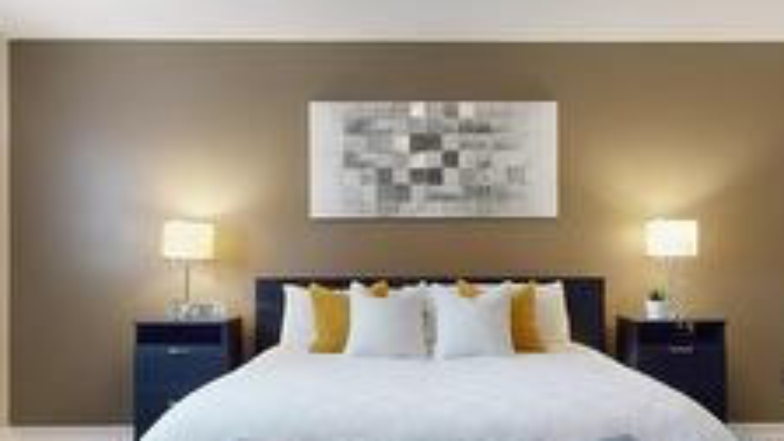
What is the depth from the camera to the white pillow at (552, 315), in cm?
447.5
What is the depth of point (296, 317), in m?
4.496
